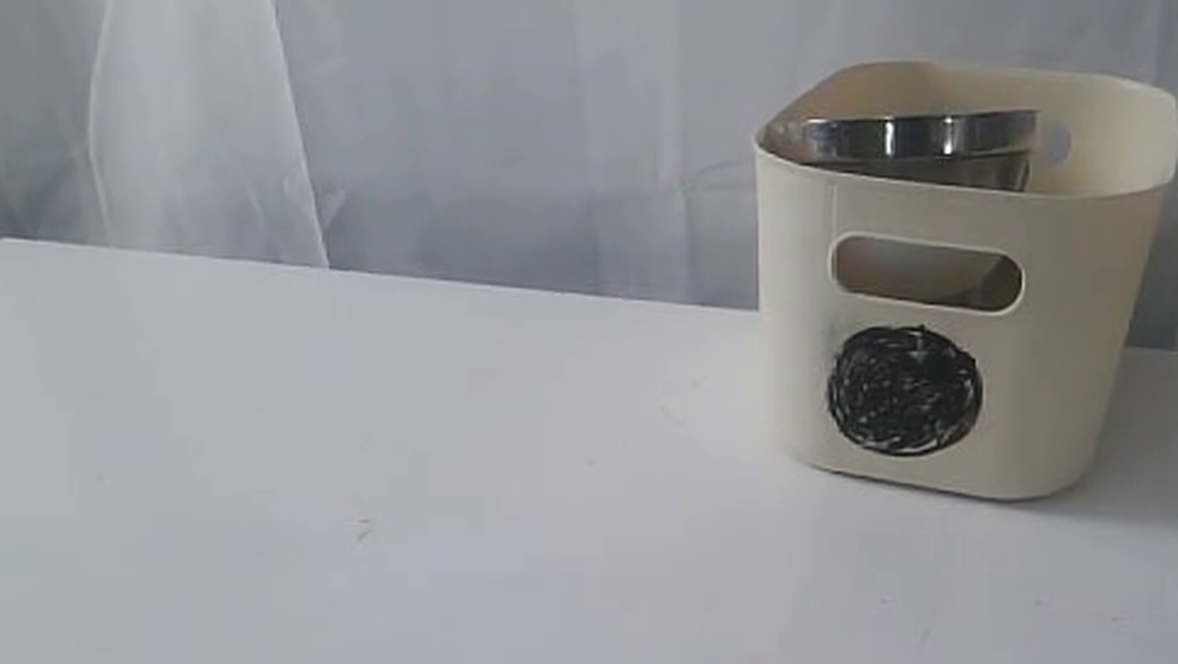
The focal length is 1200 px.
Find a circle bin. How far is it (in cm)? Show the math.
Pixel: (962, 289)
Endpoints: (760, 266), (1137, 294)
Apparent size = √((1137 − 760)² + (294 − 266)²) = 378 px
Actual size ≈ 15.4 cm
Distance = focal length × actual size / apparent size = 1200 × 15.4 / 378 = 48.9 cm
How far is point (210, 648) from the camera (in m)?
0.430
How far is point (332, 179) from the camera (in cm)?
82.5
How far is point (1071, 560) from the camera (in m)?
0.498
